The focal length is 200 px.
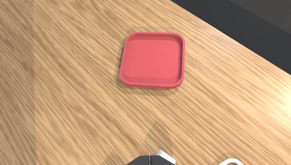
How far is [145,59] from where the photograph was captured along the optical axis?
40.4 centimetres

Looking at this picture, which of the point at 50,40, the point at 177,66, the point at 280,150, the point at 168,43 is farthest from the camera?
the point at 50,40

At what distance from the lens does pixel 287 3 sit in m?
0.569

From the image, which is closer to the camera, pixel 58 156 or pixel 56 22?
pixel 58 156

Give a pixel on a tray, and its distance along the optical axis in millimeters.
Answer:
(153, 60), 401 millimeters

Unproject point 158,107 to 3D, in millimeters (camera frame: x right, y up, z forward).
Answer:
(24, -45, 360)

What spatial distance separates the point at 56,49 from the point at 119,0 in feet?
0.625

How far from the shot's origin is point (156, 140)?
33.6cm

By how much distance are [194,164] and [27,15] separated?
0.507 metres

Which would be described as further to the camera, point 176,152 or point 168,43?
point 168,43

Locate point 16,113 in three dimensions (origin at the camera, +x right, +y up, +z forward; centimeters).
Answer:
(-24.6, -5.8, 38.3)

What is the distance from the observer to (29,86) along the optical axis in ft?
1.334

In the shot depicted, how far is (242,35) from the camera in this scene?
2.537 ft

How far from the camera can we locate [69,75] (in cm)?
40.9

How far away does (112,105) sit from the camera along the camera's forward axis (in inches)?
14.58

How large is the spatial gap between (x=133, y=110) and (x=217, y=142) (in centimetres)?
15.1

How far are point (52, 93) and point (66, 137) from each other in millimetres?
97

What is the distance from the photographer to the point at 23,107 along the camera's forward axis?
0.387m
